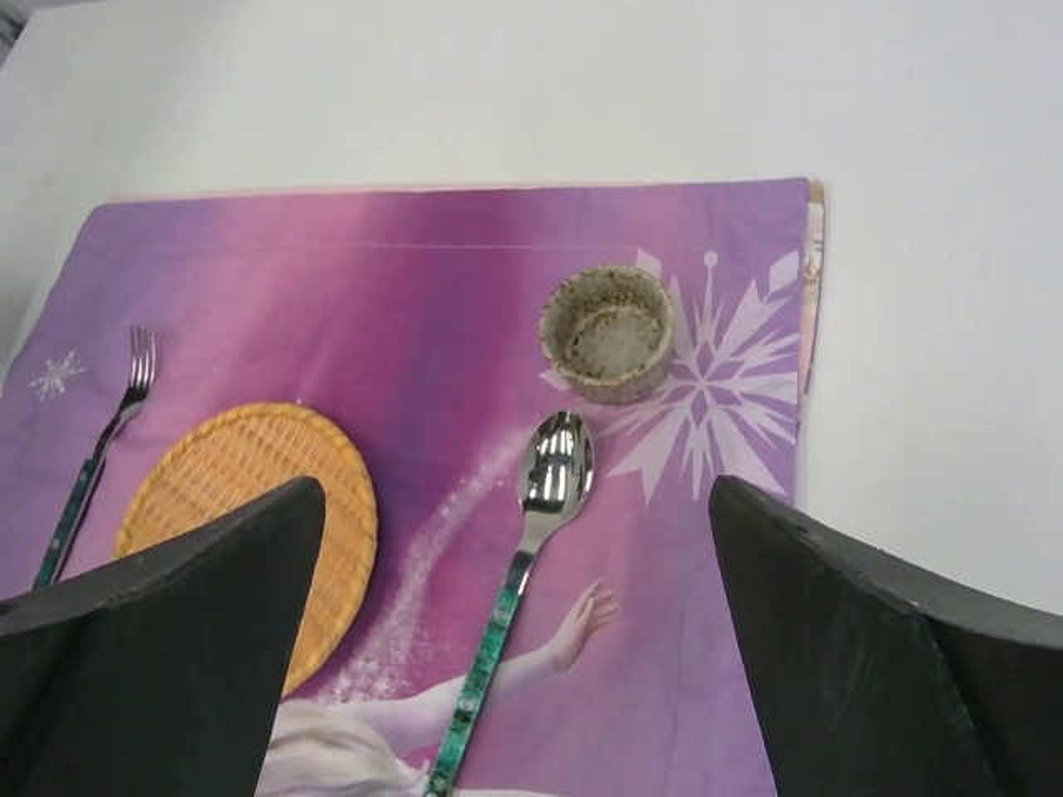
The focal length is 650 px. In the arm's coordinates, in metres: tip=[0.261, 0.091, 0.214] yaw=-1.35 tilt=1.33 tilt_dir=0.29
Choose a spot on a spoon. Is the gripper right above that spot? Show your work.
Spoon: pixel (555, 480)
Going straight down, the gripper lands at: (626, 610)
Gap right in the image ≈ -0.030 m
Gap up in the image ≈ 0.063 m
Image right, in the arm's axes = (cos(yaw), sin(yaw)) = (cos(-1.35), sin(-1.35)) = (0.219, -0.976)
Image up, in the arm's axes = (-sin(yaw), cos(yaw)) = (0.976, 0.219)
Move = gap right · image right + gap up · image up = -0.030 · (0.219, -0.976) + 0.063 · (0.976, 0.219) = (0.055, 0.043) m
Target = tip + move = (0.261, 0.091) + (0.055, 0.043) = (0.316, 0.134) m
Length of the move = √(0.055² + 0.043²) = 0.070 m
Lined up (within 0.02 m)? 0.070 ≥ 0.02, so no
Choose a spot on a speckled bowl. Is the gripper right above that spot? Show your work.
Speckled bowl: pixel (607, 324)
Going straight down, the gripper lands at: (626, 610)
Gap right in the image ≈ 0.000 m
Gap up in the image ≈ 0.159 m
Image right, in the arm's axes = (cos(yaw), sin(yaw)) = (cos(-1.35), sin(-1.35)) = (0.219, -0.976)
Image up, in the arm's axes = (-sin(yaw), cos(yaw)) = (0.976, 0.219)
Move = gap right · image right + gap up · image up = 0.000 · (0.219, -0.976) + 0.159 · (0.976, 0.219) = (0.155, 0.035) m
Target = tip + move = (0.261, 0.091) + (0.155, 0.035) = (0.416, 0.126) m
Length of the move = √(0.155² + 0.035²) = 0.159 m
Lined up (within 0.02 m)? 0.159 ≥ 0.02, so no
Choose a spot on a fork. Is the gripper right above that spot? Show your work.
Fork: pixel (142, 339)
Going straight down, the gripper lands at: (626, 610)
Gap right in the image ≈ -0.348 m
Gap up in the image ≈ 0.206 m
Image right, in the arm's axes = (cos(yaw), sin(yaw)) = (cos(-1.35), sin(-1.35)) = (0.219, -0.976)
Image up, in the arm's axes = (-sin(yaw), cos(yaw)) = (0.976, 0.219)
Move = gap right · image right + gap up · image up = -0.348 · (0.219, -0.976) + 0.206 · (0.976, 0.219) = (0.125, 0.385) m
Target = tip + move = (0.261, 0.091) + (0.125, 0.385) = (0.386, 0.476) m
Length of the move = √(0.125² + 0.385²) = 0.405 m
Lined up (within 0.02 m)? 0.405 ≥ 0.02, so no
